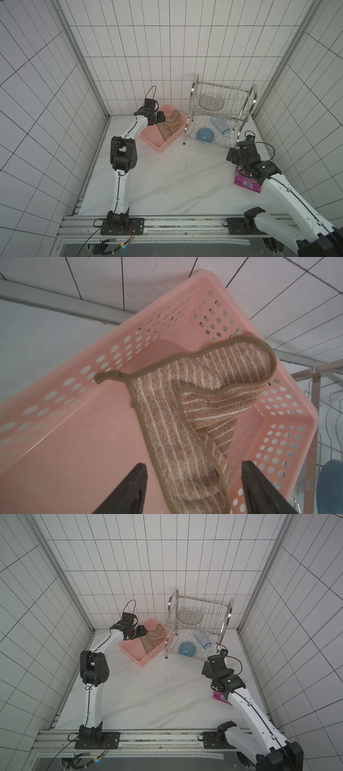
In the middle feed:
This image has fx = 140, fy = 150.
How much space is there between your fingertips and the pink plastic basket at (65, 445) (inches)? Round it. 6 in
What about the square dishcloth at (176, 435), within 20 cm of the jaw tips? yes
